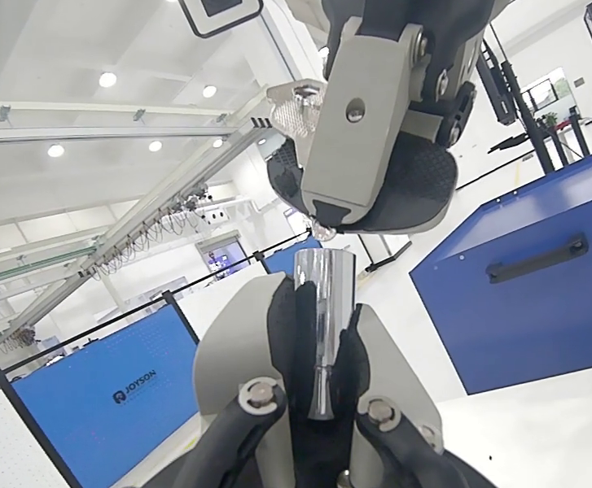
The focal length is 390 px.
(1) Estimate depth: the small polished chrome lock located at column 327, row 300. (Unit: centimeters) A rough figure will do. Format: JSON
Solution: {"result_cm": 12}
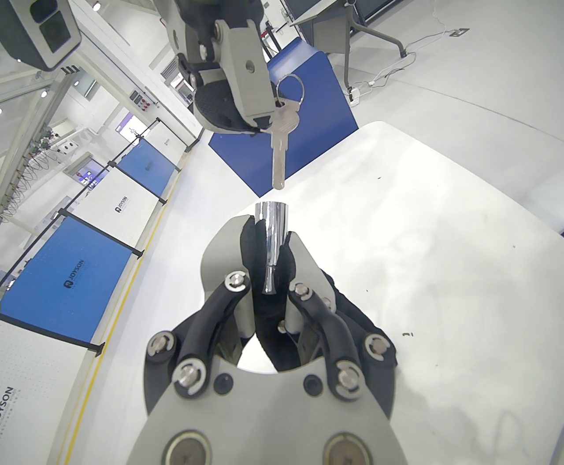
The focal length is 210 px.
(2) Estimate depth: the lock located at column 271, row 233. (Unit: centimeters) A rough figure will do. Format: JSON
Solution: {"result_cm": 11}
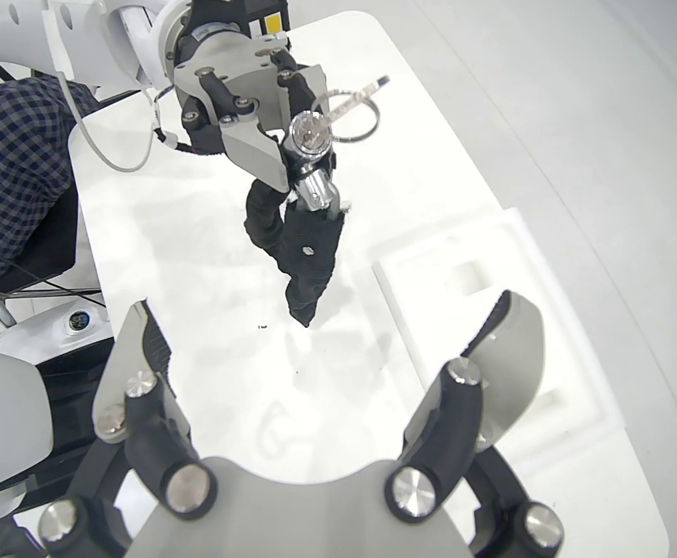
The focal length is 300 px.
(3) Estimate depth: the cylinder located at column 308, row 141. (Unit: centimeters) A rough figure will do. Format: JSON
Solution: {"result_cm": 13}
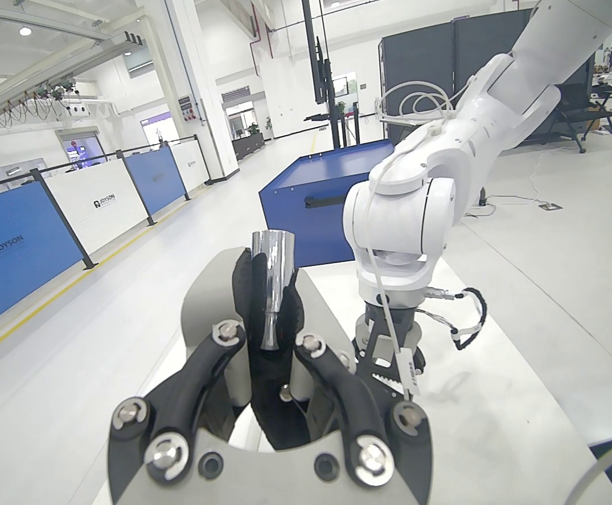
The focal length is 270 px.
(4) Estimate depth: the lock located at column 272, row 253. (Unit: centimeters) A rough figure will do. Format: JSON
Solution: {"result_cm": 11}
